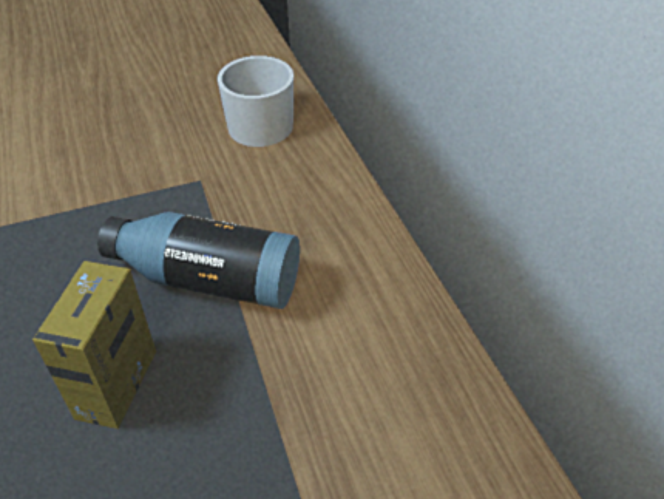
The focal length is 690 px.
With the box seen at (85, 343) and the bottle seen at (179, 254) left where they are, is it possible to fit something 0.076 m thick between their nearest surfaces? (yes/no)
no
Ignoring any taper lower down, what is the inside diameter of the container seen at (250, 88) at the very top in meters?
0.059
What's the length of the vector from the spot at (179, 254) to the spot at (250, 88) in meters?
0.228
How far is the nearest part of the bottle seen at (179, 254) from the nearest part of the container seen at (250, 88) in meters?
0.126
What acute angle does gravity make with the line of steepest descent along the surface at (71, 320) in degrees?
90
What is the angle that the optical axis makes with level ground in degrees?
48
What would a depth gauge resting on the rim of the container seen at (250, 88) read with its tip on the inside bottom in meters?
0.051
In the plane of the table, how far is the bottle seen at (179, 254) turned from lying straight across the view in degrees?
15
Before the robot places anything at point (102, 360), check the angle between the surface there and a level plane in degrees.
90
